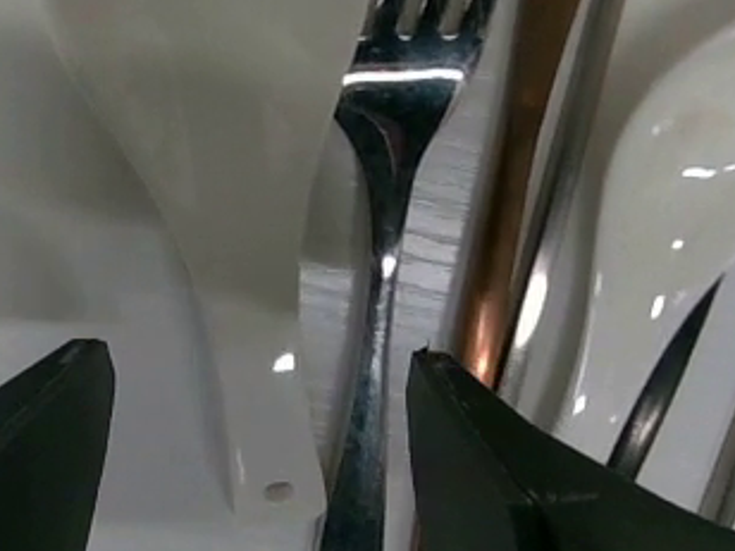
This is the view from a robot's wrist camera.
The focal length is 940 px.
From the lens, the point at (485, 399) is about 11.7 cm away.
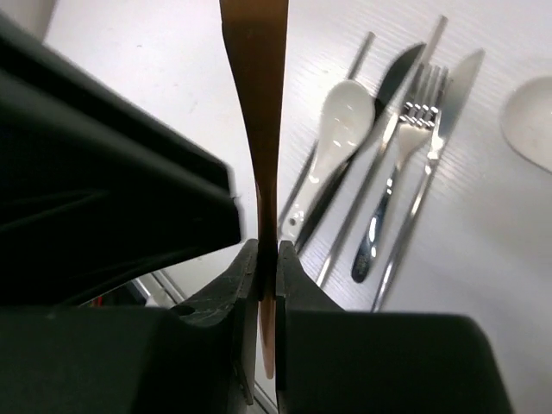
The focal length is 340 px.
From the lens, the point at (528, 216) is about 21.2 cm away.
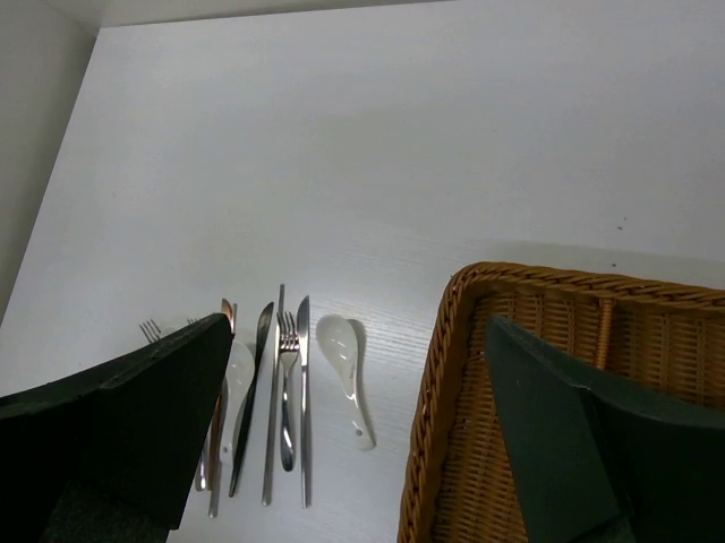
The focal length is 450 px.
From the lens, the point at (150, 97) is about 65.6 cm away.
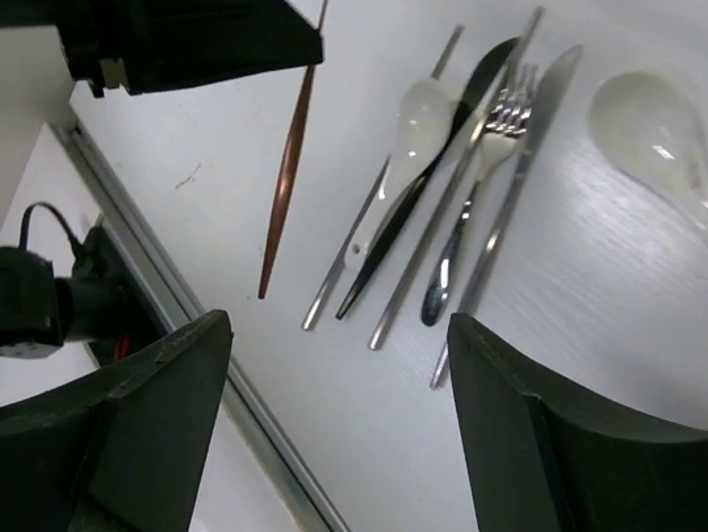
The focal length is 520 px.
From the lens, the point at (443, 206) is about 32.3 cm away.
